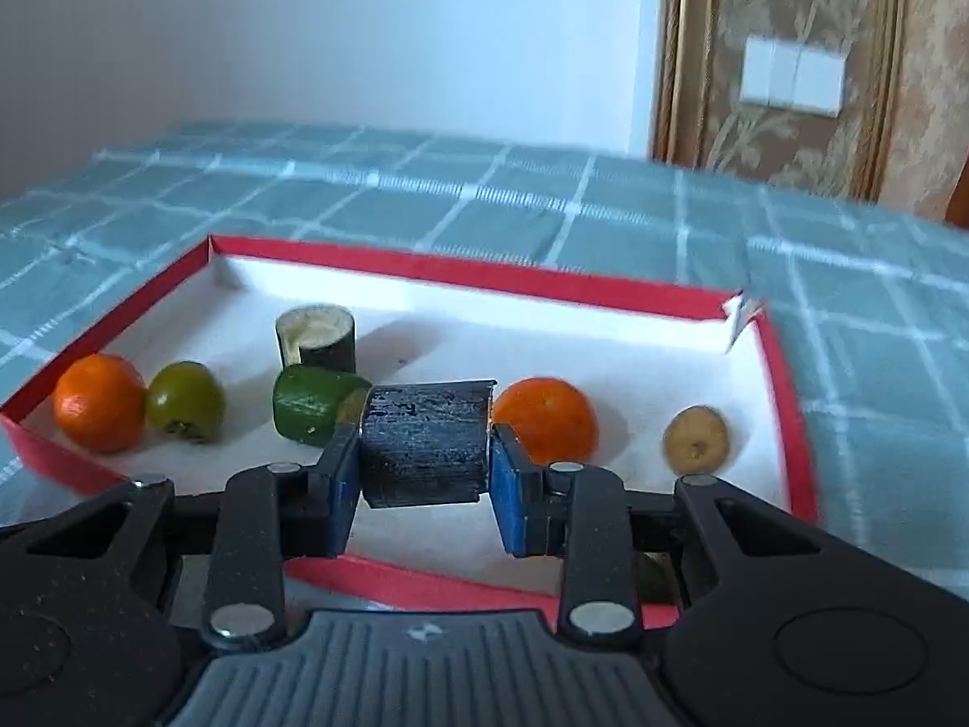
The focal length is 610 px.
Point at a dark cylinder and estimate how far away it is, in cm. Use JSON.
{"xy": [422, 433], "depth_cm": 12.9}
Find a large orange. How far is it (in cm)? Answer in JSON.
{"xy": [550, 414], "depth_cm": 22.3}
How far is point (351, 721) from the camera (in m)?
0.043
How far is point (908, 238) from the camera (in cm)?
45.3
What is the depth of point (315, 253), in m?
0.350
